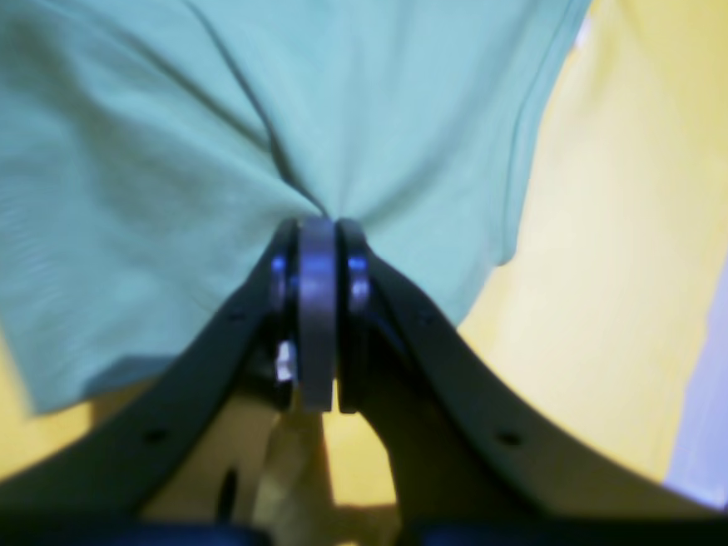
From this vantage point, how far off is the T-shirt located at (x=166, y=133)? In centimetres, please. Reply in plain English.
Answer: From where the picture was taken, the T-shirt located at (x=166, y=133) is about 12.7 cm away.
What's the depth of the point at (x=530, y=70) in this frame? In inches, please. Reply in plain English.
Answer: The range from the camera to the point at (x=530, y=70) is 8.6 in.
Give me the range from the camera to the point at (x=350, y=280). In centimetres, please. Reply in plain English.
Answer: From the viewpoint of this photo, the point at (x=350, y=280) is 9.2 cm away.
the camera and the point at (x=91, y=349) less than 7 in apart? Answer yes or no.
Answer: Yes
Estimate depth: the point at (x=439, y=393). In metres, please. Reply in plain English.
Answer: The distance between the lens and the point at (x=439, y=393) is 0.065 m.
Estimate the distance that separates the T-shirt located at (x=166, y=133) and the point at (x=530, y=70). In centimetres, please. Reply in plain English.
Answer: The distance separating the T-shirt located at (x=166, y=133) and the point at (x=530, y=70) is roughly 17.1 cm.
